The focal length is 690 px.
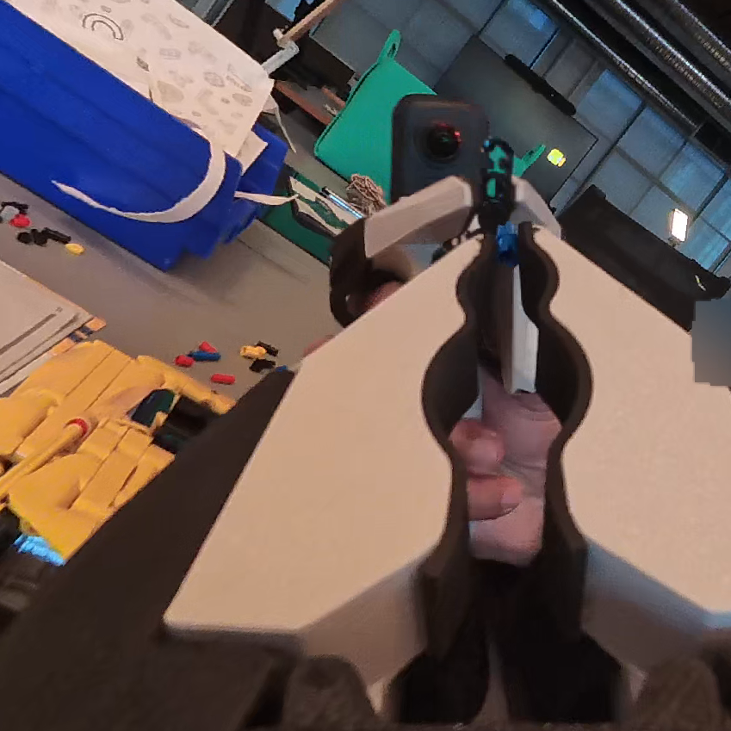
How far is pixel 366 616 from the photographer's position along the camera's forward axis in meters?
0.070

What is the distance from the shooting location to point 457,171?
1.022 feet

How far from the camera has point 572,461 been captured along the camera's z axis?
78mm

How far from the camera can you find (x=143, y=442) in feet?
0.820

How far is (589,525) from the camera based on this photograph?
7.2 cm

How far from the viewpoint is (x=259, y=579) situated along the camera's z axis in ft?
0.243

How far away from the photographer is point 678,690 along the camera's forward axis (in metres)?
0.057
